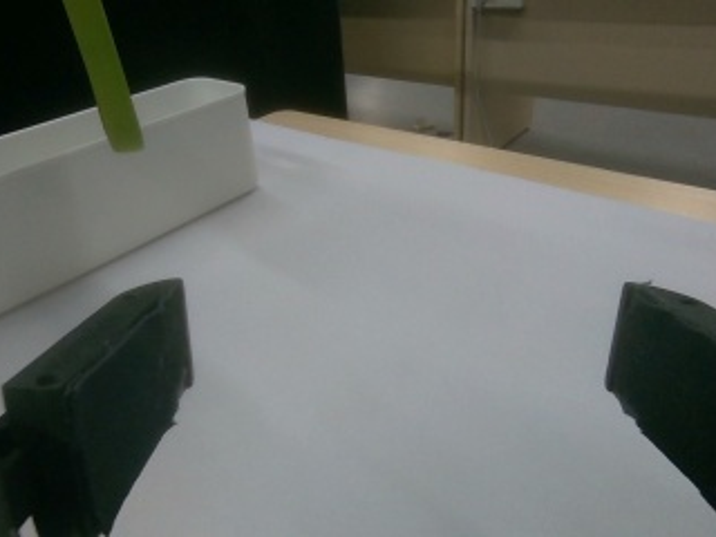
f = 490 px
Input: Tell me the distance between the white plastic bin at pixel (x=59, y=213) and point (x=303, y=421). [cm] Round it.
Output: Somewhere around 24 cm.
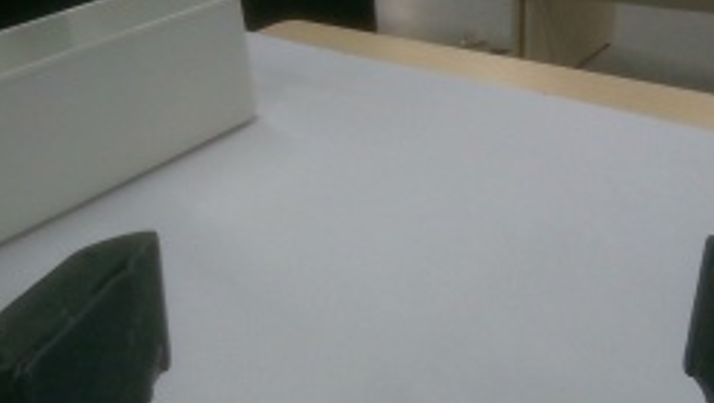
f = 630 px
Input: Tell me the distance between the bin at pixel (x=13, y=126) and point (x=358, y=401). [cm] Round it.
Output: Somewhere around 25 cm.
